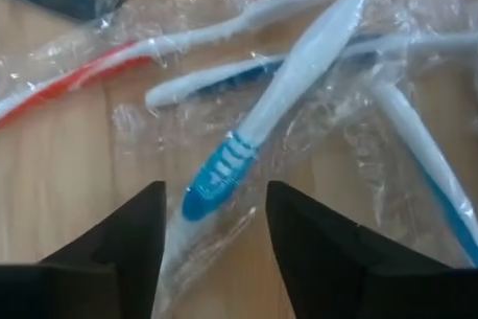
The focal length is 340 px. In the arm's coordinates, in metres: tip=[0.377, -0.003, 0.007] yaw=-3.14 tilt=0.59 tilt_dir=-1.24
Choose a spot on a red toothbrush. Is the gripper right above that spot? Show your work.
Red toothbrush: at (117, 55)
Going straight down, the gripper lands at: (222, 193)
Error right in the picture ~ -0.043 m
Error up in the picture ~ 0.057 m
Picture right, in the arm's axes = (cos(yaw), sin(yaw)) = (cos(-3.14), sin(-3.14)) = (-1.000, -0.002)
Picture up, in the arm's axes = (-sin(yaw), cos(yaw)) = (0.002, -1.000)
Move = error right * picture right + error up * picture up = -0.043 * (-1.000, -0.002) + 0.057 * (0.002, -1.000) = (0.043, -0.057) m
Target = tip + move = (0.377, -0.003) + (0.043, -0.057) = (0.420, -0.060) m
Length of the move = sqrt(0.043**2 + (-0.057)**2) = 0.071 m
Lined up (within 0.02 m)? 0.071 >= 0.02, so no
